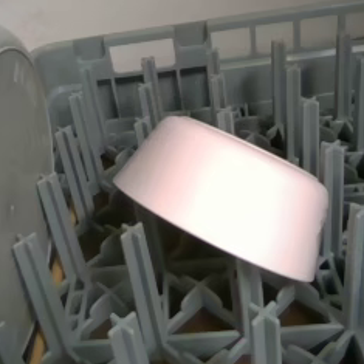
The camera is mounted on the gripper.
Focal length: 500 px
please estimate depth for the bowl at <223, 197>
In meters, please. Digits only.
0.236
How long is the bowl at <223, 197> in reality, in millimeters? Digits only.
105
